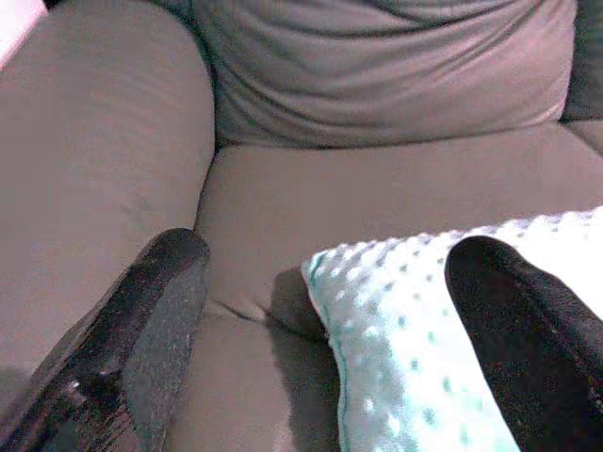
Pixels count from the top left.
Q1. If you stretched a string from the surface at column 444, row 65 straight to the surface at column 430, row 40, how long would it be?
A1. ~0.037 metres

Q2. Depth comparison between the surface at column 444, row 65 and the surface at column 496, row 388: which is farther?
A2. The surface at column 444, row 65

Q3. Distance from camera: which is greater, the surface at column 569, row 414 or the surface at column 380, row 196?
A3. The surface at column 380, row 196

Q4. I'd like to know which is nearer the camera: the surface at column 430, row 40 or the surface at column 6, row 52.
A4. The surface at column 6, row 52

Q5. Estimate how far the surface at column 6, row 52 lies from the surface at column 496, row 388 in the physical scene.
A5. ~0.492 metres

